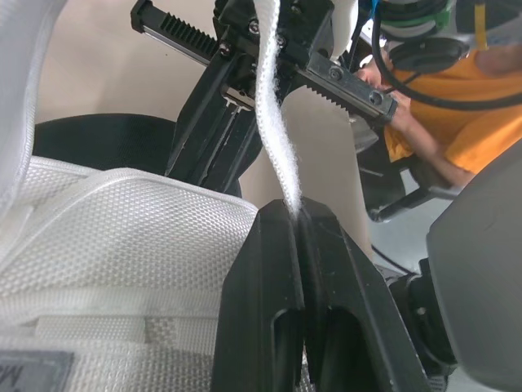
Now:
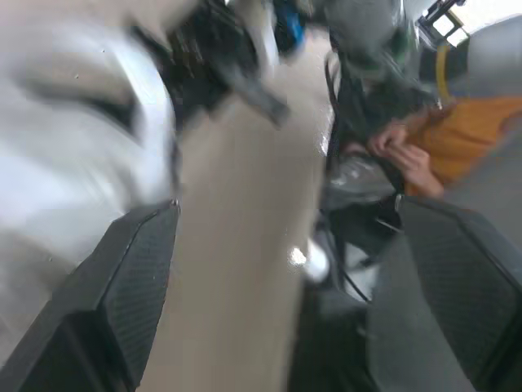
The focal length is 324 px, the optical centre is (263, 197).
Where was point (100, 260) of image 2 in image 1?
on the gripper
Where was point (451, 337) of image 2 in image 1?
on the gripper
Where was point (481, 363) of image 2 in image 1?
on the gripper
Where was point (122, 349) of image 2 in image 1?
on the gripper
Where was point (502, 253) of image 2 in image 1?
on the gripper
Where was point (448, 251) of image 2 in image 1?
on the gripper
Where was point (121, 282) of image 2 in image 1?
on the gripper
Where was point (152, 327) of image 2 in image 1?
on the gripper
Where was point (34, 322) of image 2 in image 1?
on the gripper
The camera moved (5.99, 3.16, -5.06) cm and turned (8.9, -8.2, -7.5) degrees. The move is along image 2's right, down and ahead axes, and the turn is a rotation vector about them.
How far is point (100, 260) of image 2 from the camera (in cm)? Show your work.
In image 1: it moves with the camera, so can't triangulate
Depth ≈ 6.5 cm
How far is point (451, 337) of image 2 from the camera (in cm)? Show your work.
In image 1: it moves with the camera, so can't triangulate
Depth ≈ 7.5 cm
